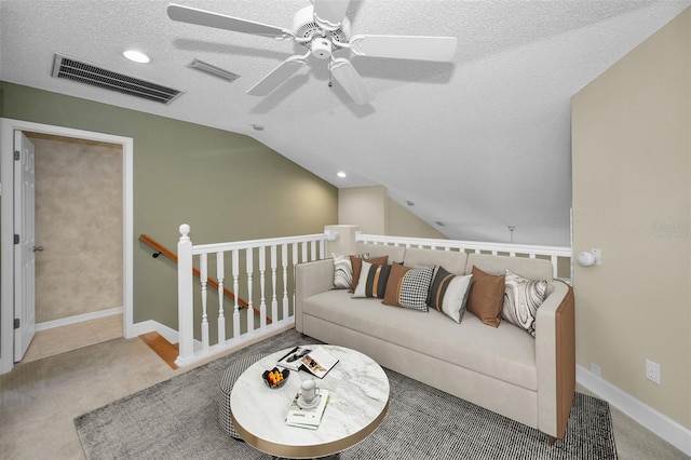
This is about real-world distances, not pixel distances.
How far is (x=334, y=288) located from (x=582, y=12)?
271 cm

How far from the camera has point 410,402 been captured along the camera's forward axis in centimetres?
200

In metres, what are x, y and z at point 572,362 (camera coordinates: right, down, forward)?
(1.46, 0.85, 1.92)

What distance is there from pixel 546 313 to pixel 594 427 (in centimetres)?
82

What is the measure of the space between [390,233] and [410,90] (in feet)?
10.2

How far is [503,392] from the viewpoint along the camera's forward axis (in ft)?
5.70

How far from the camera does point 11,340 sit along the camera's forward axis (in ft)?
8.30

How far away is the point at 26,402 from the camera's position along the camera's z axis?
2.08 metres

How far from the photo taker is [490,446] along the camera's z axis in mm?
1616

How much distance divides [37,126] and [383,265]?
342 centimetres

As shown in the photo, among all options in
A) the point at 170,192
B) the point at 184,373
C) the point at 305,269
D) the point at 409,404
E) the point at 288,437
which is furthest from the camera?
the point at 170,192

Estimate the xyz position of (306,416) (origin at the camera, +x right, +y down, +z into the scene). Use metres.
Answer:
(-0.17, 0.78, 1.25)

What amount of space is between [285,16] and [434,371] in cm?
241

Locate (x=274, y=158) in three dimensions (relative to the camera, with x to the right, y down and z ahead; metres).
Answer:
(-1.12, -1.14, 4.74)

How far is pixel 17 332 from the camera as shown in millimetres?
2611

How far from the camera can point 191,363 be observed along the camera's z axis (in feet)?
8.25

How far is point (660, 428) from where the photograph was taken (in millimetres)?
1688

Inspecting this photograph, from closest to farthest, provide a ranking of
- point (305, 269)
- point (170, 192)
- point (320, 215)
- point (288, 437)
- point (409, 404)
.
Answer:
1. point (288, 437)
2. point (409, 404)
3. point (305, 269)
4. point (170, 192)
5. point (320, 215)

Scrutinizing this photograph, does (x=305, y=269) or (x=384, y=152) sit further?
(x=384, y=152)

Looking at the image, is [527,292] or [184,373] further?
[184,373]

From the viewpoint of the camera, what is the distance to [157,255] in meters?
3.43

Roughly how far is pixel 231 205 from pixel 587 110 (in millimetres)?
3960

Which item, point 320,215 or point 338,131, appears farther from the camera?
point 320,215
